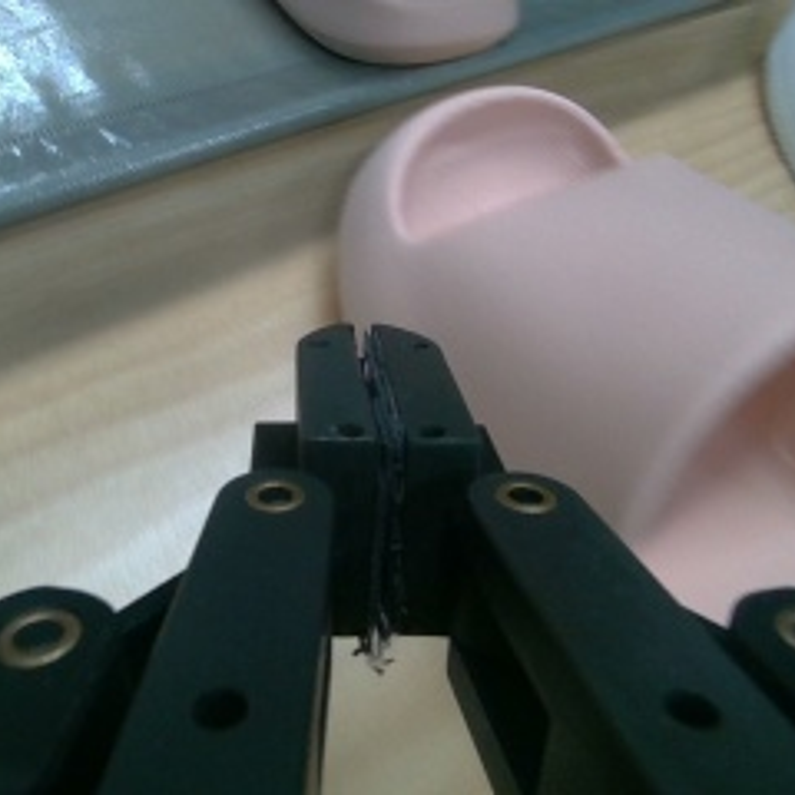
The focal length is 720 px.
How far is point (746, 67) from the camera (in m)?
0.332
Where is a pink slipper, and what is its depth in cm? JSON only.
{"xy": [435, 38], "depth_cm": 25.1}
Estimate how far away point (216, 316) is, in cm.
20.3
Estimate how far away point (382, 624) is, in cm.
8.6
